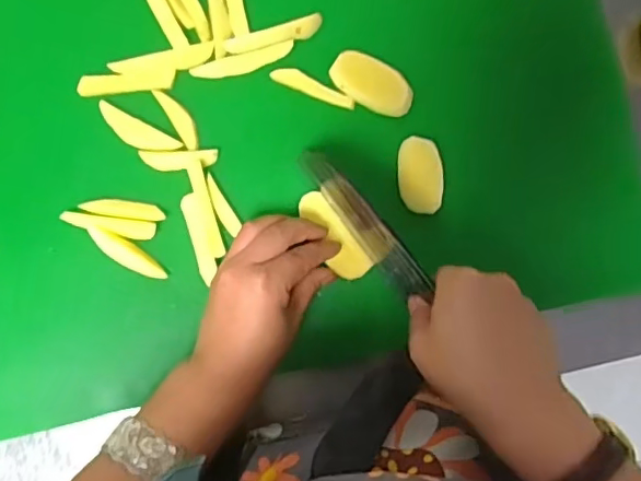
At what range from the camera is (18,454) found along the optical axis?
1.548 feet

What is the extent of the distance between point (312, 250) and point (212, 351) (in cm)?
9.7

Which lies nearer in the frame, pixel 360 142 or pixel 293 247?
pixel 293 247

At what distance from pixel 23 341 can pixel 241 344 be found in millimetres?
191

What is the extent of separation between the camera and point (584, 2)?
0.472 m

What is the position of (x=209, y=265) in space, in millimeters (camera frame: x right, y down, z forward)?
(-81, 18, 456)

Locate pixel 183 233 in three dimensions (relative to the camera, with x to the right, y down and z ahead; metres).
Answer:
(-0.101, -0.005, 0.458)

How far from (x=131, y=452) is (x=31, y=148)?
240 mm

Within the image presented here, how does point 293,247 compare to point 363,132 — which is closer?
point 293,247

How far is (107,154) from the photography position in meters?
0.462

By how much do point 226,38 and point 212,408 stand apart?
0.269 m

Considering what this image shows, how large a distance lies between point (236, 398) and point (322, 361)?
0.103m

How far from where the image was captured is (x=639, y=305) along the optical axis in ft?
1.590

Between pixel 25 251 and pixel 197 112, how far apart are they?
0.166 meters

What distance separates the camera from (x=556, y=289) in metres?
0.503

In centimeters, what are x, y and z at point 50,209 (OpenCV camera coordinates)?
(-20.2, -2.3, 46.2)

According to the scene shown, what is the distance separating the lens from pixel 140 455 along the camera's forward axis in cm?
36.7

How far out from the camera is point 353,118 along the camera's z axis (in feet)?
1.572

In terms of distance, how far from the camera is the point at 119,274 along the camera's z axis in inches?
18.14

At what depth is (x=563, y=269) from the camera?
1.638 feet
